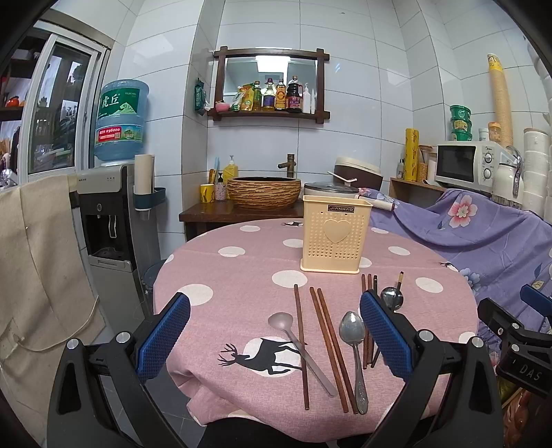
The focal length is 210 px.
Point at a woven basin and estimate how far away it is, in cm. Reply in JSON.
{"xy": [264, 193], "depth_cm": 93.8}
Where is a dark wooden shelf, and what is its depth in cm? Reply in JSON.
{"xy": [276, 113], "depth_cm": 115.1}
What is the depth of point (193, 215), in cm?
92.5
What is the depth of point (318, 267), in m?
0.447
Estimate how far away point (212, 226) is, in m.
0.978
